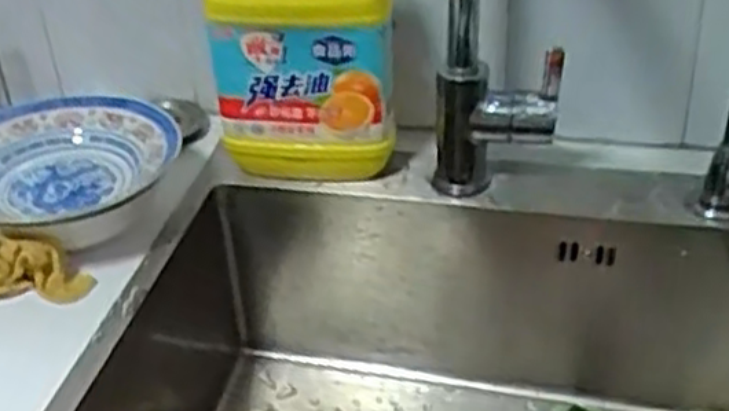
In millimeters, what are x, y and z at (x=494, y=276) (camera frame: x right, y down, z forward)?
(107, 59, 811)

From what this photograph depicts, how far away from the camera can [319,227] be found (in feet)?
2.692

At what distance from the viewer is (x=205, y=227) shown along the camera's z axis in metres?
0.843

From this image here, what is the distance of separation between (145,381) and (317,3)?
405 mm

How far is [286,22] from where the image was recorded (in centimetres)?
71.0

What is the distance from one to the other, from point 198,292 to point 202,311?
2.0 centimetres

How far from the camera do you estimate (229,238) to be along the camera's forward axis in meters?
0.845

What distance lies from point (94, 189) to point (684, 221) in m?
0.461

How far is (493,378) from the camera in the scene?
0.860 meters

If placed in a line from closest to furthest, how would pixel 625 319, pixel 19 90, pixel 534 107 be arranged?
pixel 534 107 < pixel 625 319 < pixel 19 90

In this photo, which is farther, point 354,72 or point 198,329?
point 198,329

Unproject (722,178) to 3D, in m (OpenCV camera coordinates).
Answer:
(0.269, -0.021, 0.749)

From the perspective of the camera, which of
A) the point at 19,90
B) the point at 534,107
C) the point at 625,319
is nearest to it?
the point at 534,107

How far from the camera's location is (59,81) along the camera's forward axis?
912 mm

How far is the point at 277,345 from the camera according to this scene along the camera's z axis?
2.949ft

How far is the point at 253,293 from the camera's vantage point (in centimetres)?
87.7

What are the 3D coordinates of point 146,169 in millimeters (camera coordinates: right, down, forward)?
(-171, -28, 742)

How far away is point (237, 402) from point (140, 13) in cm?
36.8

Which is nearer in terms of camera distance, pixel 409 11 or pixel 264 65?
pixel 264 65

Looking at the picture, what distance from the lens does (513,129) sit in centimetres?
74.6

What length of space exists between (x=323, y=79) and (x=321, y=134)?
49mm

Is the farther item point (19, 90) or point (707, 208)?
point (19, 90)

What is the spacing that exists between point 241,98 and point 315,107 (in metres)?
0.060
